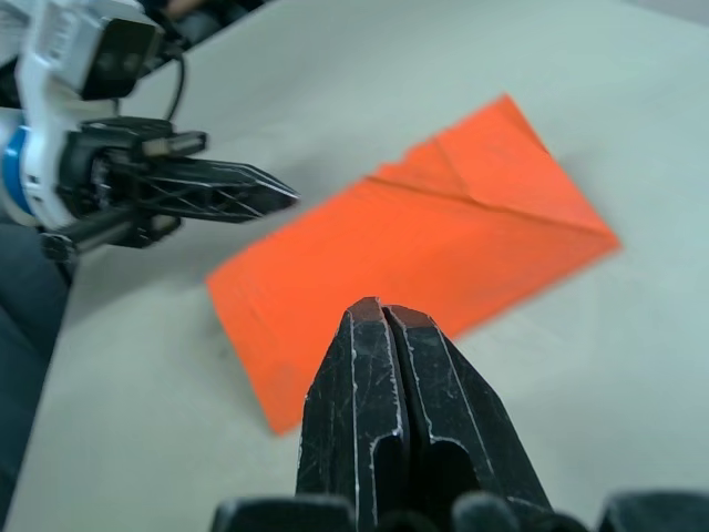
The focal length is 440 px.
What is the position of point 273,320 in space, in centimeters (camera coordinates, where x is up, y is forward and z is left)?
(-2.5, 20.0, 3.8)

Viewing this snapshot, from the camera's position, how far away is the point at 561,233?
0.574 ft

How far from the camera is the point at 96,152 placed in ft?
0.66

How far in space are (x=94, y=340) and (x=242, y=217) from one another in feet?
0.43

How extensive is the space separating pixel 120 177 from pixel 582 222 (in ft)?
0.68

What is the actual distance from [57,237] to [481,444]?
0.19 metres

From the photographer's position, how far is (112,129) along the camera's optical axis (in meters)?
0.20

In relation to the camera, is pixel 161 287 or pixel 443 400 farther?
pixel 161 287

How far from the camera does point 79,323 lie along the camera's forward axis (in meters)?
0.28

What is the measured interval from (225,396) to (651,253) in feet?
0.59

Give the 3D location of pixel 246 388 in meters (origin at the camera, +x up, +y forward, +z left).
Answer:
(-0.054, 0.190, 0.048)

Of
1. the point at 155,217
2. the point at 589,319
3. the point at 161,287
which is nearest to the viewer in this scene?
the point at 589,319

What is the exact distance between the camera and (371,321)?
0.254 feet

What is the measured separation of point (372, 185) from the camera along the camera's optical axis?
8.52 inches

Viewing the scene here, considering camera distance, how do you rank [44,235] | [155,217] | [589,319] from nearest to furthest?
[589,319] → [44,235] → [155,217]

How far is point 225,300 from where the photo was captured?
216 mm

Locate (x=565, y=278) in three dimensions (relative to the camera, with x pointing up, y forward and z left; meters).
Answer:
(-0.005, 0.165, -0.080)

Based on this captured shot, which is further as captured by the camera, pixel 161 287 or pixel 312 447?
pixel 161 287

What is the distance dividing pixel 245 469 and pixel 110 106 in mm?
195

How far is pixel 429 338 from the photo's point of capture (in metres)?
0.07

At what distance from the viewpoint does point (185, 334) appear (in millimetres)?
229

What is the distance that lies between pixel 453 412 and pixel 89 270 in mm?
330
